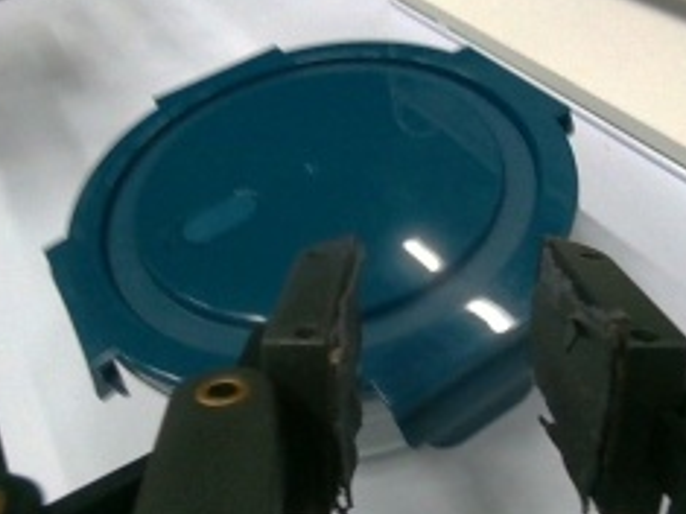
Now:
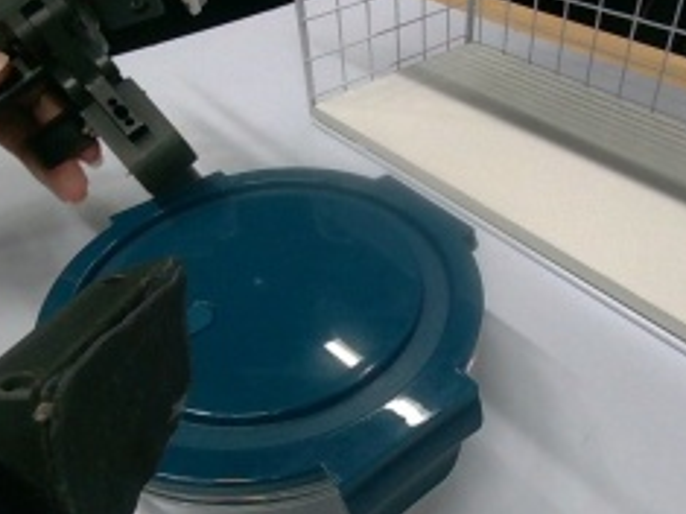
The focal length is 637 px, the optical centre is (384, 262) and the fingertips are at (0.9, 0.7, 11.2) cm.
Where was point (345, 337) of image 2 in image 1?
[410, 234]
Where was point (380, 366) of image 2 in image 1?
[450, 268]
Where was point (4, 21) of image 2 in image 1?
out of view
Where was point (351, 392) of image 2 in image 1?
[414, 297]
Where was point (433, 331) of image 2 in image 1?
[514, 229]
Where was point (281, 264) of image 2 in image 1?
[340, 150]
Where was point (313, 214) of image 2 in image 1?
[381, 94]
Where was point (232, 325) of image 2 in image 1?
[277, 217]
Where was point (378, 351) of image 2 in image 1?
[447, 251]
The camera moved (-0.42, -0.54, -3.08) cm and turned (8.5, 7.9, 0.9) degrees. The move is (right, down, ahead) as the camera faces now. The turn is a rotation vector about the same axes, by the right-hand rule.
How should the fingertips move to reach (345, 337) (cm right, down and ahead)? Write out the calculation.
Match in image 1: (410, 234)
Lens distortion: small
Corrected for the turn = (410, 234) rotated by (-8.5, -7.9, -0.9) degrees = (322, 329)
Shift in x = 322 - 345 = -23 px
Pixels from centre = 322 - 384 = -62 px
Depth = (focal length · move right - pixels from centre · move ahead) / shift = (637 · (-0.42) - (-62) · (-3.08)) / (-23) = (-267.54 - 190.96) / (-23) = -458.5 / (-23) = 19.9 cm
Right of the camera = (x - centre x) · depth / focal length = (345 - 384) · 19.9 / 637 = -1.2 cm
Down from the camera = (y - centre y) · depth / focal length = (337 - 262) · 19.9 / 637 = 2.3 cm
Offset = (right, down, depth) - fingertips = (-1.2, 2.3, 19.9) - (0.9, 0.7, 11.2) = (-2.1, 1.6, 8.7) cm
Between the fingers? no
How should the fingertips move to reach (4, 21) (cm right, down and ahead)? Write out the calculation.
Match in image 1: out of view, so can't triangulate
Depth by eye ≈ 23.2 cm
Right of the camera ≈ -14.0 cm
Down from the camera ≈ -8.8 cm
Offset = (right, down, depth) - fingertips = (-14.0, -8.8, 23.2) - (0.9, 0.7, 11.2) = (-14.9, -9.5, 12.0) cm
Between the fingers? no
